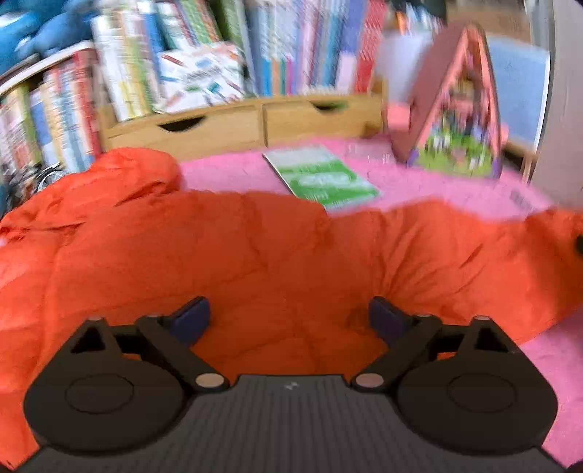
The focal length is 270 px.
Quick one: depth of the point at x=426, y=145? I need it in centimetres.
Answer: 33.6 centimetres
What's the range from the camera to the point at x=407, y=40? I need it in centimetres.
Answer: 34.9 centimetres
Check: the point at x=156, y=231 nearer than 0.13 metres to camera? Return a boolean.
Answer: False
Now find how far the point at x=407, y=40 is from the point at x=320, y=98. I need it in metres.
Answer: 0.198 metres
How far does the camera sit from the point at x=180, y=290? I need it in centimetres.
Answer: 14.7 centimetres
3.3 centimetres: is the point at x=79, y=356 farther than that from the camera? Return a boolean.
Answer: True
